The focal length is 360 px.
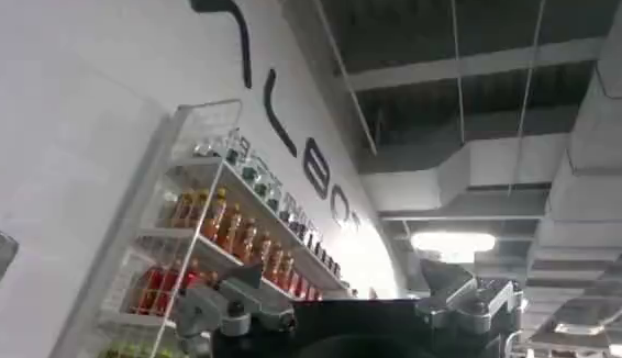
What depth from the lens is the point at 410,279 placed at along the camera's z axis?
17.690 ft

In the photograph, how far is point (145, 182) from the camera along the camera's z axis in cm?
123.4

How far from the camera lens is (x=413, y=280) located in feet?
17.788

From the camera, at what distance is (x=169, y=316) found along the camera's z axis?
1.042 m
